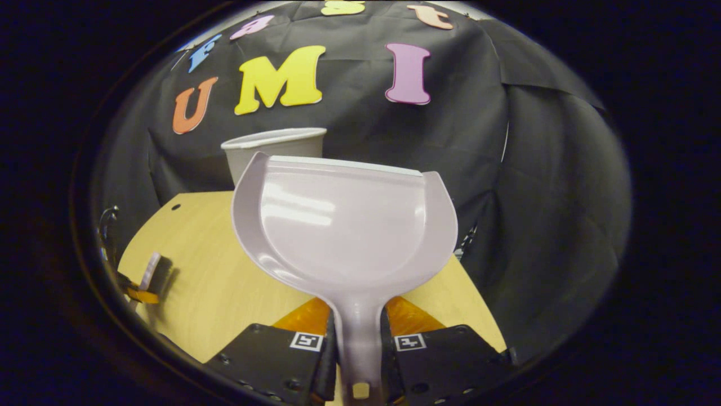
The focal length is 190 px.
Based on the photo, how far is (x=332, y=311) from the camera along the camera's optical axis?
106mm

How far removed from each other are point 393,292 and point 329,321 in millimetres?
52

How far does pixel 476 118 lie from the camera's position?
0.485m

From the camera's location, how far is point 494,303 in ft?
1.888

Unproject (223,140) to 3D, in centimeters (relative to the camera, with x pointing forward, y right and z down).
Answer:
(47.7, -48.7, -33.0)

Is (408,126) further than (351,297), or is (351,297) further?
(408,126)

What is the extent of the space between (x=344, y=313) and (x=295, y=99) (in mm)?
629

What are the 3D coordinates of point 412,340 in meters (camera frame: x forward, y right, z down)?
(0.065, 0.025, 0.063)

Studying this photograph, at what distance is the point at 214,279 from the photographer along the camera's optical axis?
0.266 metres

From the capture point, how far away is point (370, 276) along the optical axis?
0.505 feet

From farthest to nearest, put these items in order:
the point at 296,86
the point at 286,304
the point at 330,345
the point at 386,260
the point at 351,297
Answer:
1. the point at 296,86
2. the point at 286,304
3. the point at 386,260
4. the point at 351,297
5. the point at 330,345

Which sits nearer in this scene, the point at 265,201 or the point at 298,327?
the point at 298,327

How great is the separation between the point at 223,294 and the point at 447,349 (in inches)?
13.95

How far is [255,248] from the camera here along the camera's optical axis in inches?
5.27

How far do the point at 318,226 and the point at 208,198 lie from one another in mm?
661

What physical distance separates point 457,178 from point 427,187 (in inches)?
23.30

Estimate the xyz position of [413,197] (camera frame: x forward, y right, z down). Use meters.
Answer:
(0.186, 0.059, -0.028)

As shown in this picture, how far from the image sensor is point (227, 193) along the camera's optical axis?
1.919ft

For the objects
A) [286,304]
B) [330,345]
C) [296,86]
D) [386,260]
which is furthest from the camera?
[296,86]

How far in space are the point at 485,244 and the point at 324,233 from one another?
2.772ft

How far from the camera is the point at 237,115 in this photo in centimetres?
43.6

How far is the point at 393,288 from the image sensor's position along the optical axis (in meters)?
0.130

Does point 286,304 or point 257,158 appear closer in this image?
point 257,158
